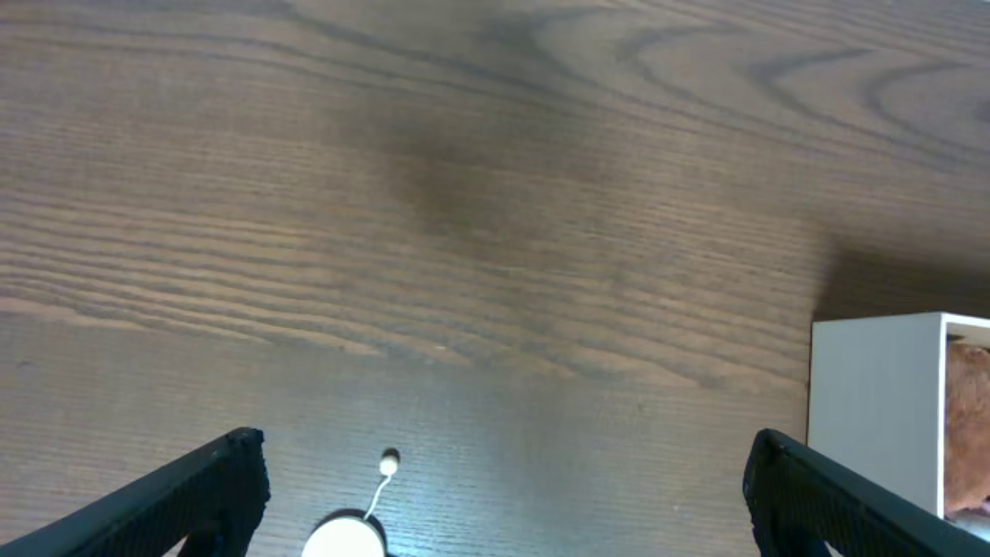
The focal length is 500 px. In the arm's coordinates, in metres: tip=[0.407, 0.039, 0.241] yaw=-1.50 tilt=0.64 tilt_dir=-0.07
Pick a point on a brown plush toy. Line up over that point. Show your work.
Brown plush toy: pixel (967, 373)
Spot straight below the gripper: (457, 395)
Offset right in the picture ~ 0.293 m
Offset up in the picture ~ 0.017 m
Picture right, in the arm's axes = (cos(yaw), sin(yaw)) = (cos(-1.50), sin(-1.50)) = (0.071, -0.997)
Picture up, in the arm's axes = (-sin(yaw), cos(yaw)) = (0.997, 0.071)
Move = offset right * picture right + offset up * picture up = 0.293 * (0.071, -0.997) + 0.017 * (0.997, 0.071) = (0.038, -0.291) m
Target = tip + move = (0.407, 0.039) + (0.038, -0.291) = (0.445, -0.252) m
Distance to move = sqrt(0.038**2 + (-0.291)**2) = 0.293 m
Lined up before the move (within 0.02 m)? 0.293 >= 0.02, so no
